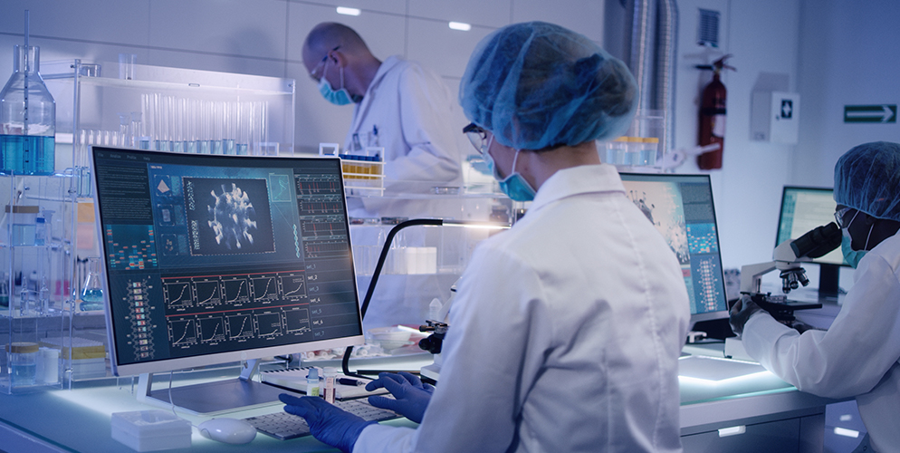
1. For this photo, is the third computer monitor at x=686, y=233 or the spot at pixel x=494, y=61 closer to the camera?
The spot at pixel x=494, y=61.
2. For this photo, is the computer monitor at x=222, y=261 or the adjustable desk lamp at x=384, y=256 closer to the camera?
The computer monitor.
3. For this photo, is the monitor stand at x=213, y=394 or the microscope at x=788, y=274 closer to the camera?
The monitor stand.
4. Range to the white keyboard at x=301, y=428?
About 214.2 centimetres.
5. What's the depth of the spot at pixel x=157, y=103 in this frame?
About 263.7 centimetres.
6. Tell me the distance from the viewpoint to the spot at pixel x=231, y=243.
About 229.0 centimetres.
